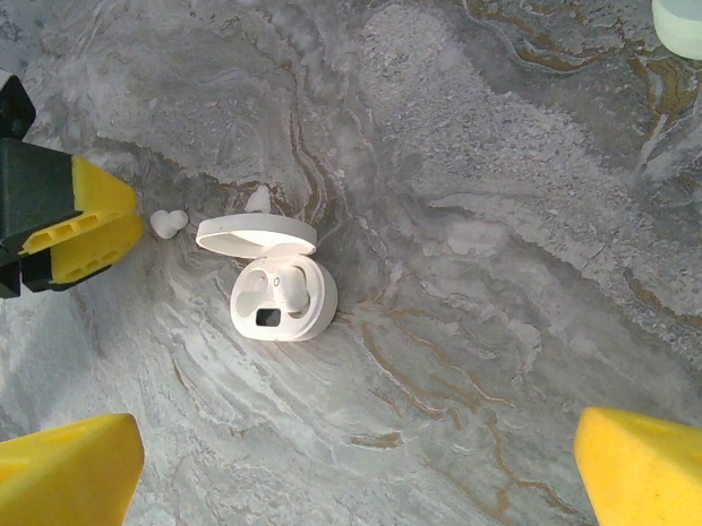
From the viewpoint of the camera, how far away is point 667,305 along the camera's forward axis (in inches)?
5.45

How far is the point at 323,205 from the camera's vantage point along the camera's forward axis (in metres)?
0.231

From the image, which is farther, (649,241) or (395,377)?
(395,377)

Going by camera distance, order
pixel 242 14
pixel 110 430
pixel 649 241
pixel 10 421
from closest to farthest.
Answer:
pixel 110 430
pixel 649 241
pixel 242 14
pixel 10 421

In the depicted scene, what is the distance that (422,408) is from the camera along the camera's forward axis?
17.4 centimetres

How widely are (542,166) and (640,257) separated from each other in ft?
0.162

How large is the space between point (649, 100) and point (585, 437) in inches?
5.10

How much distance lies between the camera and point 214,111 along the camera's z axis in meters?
0.311

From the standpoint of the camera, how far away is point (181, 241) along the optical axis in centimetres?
29.3

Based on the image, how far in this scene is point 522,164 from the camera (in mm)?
177

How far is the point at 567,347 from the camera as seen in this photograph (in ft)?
0.496

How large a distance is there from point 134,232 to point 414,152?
200 millimetres

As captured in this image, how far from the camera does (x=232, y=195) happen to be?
0.276m

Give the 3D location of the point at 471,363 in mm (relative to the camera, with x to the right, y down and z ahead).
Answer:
(46, 38, 168)

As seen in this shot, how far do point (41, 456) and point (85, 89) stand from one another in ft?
1.613

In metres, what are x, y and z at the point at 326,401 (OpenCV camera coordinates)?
(-0.011, 0.063, 0.200)
